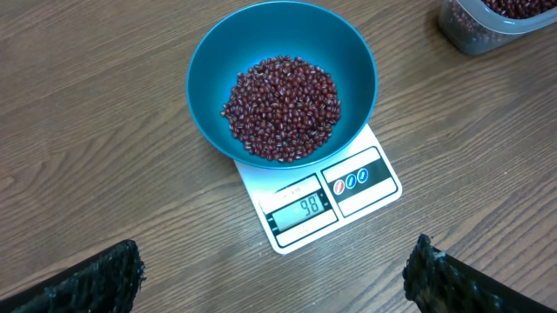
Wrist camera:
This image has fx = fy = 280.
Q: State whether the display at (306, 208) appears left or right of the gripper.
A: right
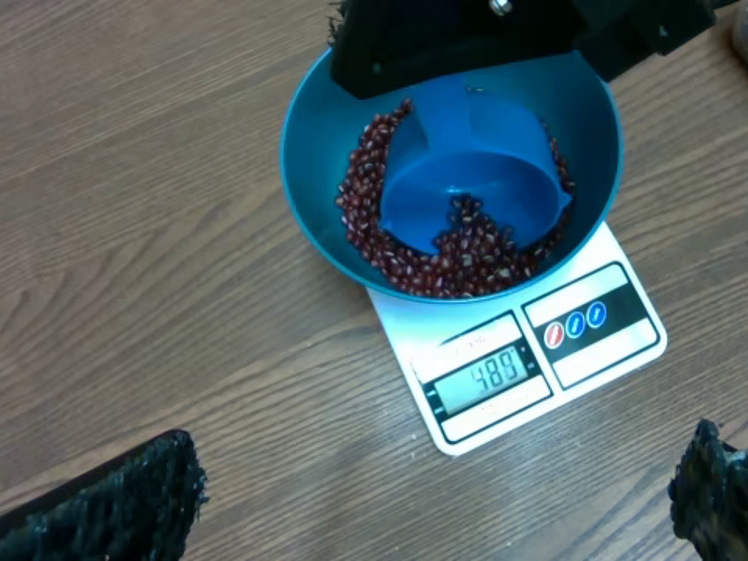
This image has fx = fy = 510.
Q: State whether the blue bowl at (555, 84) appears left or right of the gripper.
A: right
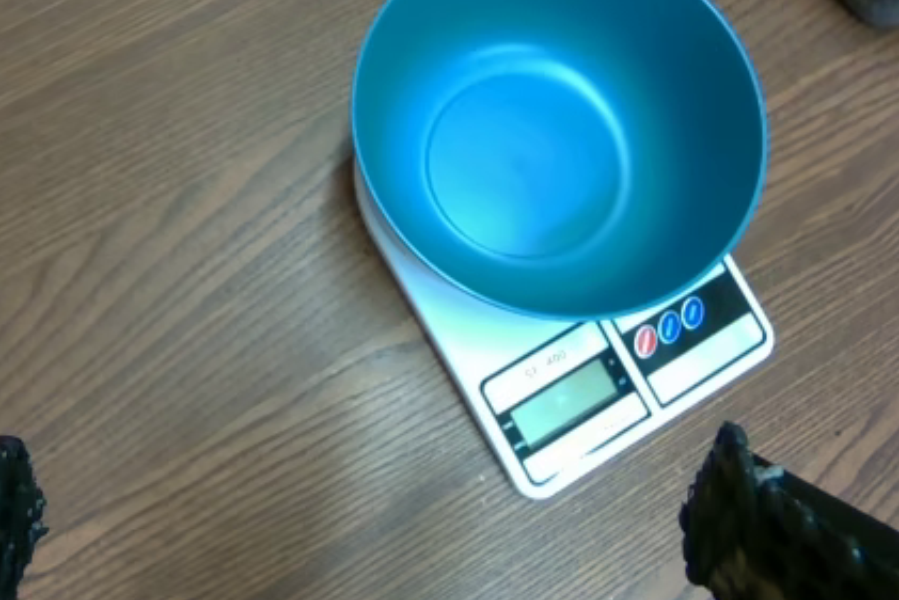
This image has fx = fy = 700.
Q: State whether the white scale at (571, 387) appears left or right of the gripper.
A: right
